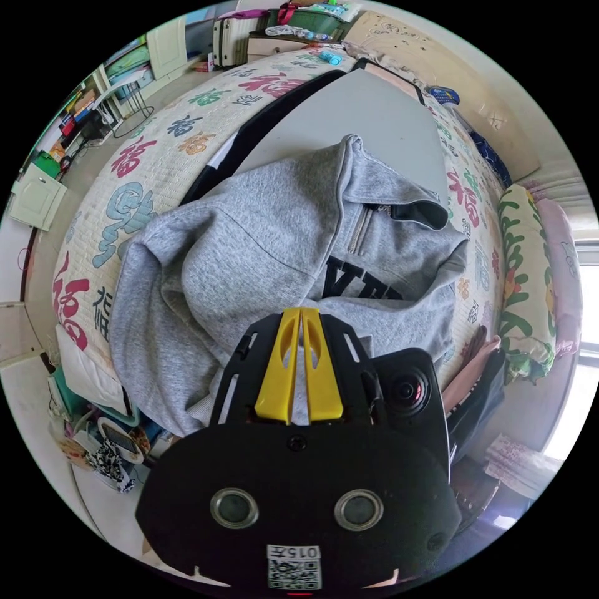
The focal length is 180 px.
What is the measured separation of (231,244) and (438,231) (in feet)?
1.40

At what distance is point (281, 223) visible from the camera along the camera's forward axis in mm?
275

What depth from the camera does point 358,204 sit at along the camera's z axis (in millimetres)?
303

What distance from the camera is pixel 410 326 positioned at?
13.45 inches

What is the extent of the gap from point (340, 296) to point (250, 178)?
0.885 ft

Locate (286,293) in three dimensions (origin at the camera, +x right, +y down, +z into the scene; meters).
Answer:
(-0.020, -0.016, 0.249)

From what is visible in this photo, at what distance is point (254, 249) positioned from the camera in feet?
0.77

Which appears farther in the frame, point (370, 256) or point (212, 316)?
point (370, 256)

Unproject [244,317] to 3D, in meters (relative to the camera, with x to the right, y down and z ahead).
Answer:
(-0.071, 0.016, 0.215)

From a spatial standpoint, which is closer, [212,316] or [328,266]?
[212,316]

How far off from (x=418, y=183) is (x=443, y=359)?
514 millimetres

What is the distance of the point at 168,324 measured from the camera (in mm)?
243

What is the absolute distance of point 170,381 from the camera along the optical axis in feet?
0.77

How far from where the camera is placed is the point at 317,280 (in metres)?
0.29

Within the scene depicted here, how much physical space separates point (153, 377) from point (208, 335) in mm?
152

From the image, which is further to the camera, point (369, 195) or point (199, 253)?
point (369, 195)

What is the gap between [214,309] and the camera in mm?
196

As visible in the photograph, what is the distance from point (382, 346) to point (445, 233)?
1.013 ft

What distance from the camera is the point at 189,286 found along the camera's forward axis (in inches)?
7.19

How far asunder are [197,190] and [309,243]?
24.2 centimetres

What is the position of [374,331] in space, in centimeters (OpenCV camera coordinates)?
(13.8, 4.9, 30.9)
